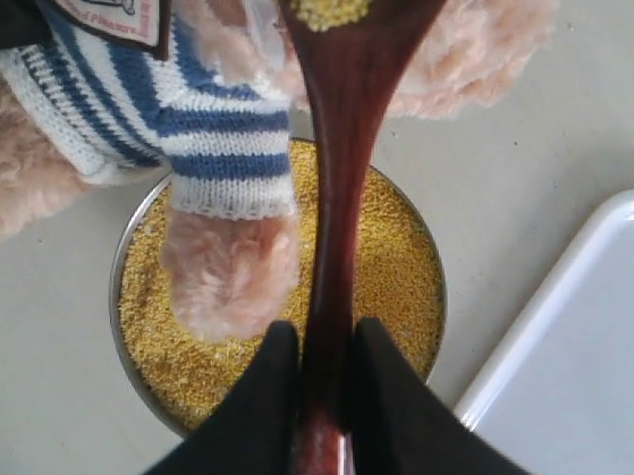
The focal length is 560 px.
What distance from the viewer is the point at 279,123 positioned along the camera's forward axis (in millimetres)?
190

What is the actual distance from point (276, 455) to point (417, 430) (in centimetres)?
2.0

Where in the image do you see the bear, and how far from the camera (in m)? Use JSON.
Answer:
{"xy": [225, 142], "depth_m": 0.177}

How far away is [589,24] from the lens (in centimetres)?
28.7

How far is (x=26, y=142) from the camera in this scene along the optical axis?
172 millimetres

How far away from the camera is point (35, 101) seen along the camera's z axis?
169 millimetres

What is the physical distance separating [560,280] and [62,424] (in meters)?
0.298

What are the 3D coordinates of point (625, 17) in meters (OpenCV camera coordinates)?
(0.158, -0.113, 0.285)

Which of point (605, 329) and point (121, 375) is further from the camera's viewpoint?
point (121, 375)

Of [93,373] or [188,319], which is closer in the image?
[188,319]

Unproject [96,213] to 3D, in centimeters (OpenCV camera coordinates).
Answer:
(-12.6, -1.4, 32.3)

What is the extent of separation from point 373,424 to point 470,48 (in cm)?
10.5

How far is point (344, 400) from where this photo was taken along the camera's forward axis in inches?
4.25

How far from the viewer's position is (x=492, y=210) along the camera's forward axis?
0.301 m

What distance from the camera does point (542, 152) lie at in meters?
0.296

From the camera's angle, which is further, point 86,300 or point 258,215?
point 86,300

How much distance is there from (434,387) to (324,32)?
0.260 meters

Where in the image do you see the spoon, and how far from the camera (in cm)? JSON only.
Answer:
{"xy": [348, 142], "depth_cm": 10.2}

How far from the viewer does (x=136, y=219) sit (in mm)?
254

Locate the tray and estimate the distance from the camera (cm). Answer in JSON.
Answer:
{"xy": [598, 358], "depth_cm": 30.7}
